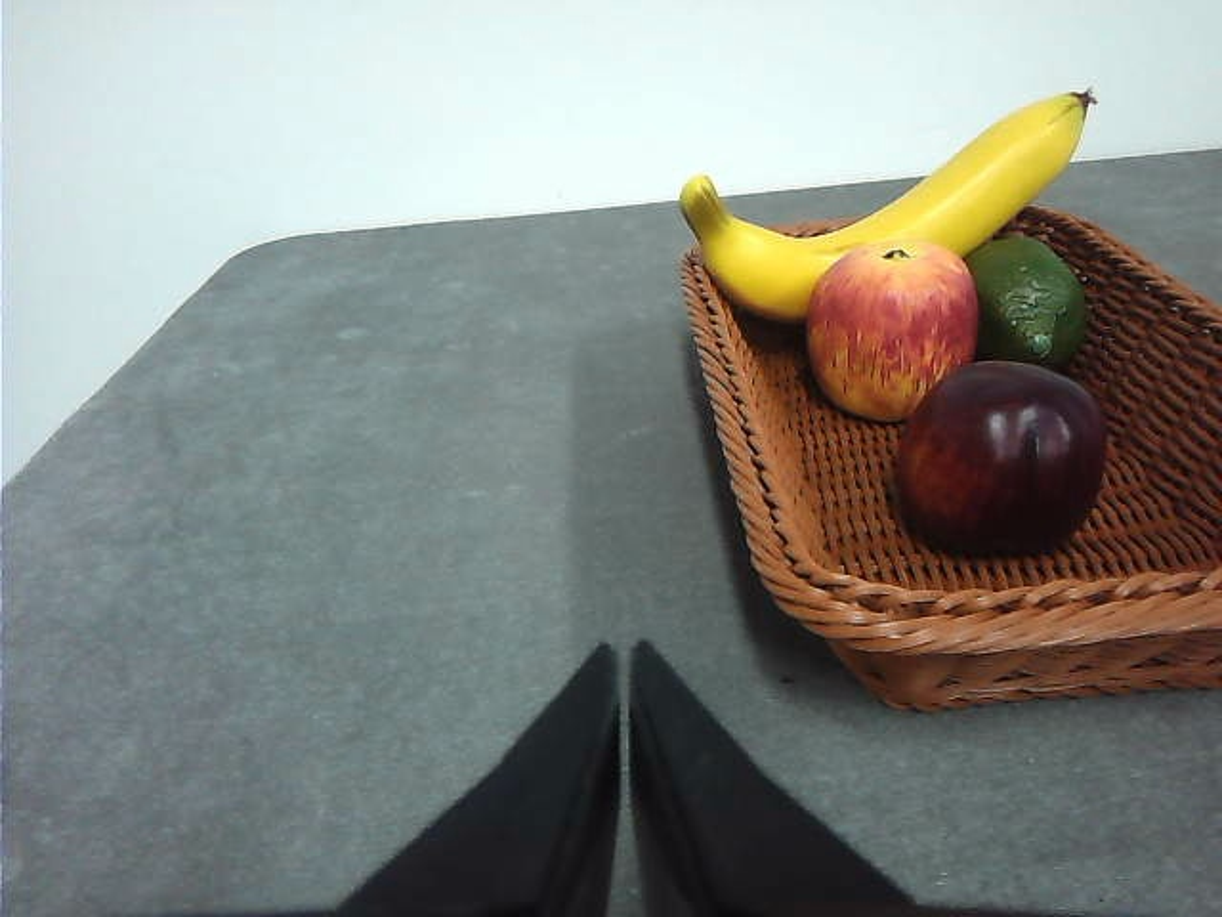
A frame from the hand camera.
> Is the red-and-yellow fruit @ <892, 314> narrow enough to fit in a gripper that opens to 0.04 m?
No
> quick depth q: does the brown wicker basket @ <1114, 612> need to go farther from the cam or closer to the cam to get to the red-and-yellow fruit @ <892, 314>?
farther
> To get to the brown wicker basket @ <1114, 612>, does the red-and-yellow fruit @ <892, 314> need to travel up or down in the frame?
down
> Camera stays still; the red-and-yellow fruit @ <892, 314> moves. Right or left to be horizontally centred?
left
